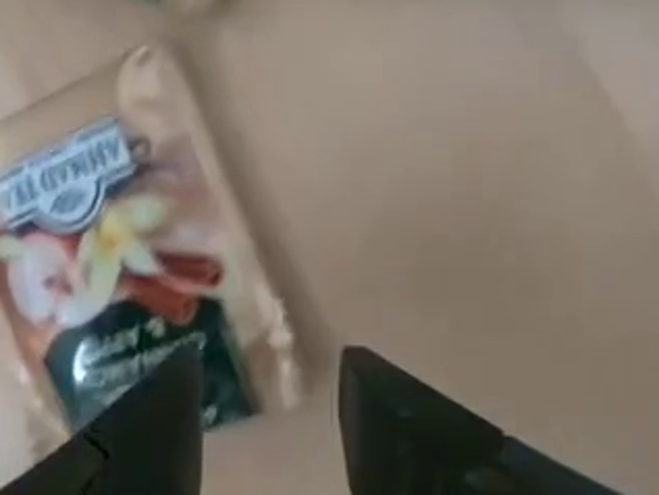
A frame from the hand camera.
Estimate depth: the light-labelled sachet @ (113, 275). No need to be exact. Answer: 13 centimetres.
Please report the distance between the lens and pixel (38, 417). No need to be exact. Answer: 14 centimetres.
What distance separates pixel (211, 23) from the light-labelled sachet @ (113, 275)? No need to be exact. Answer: 5 centimetres.
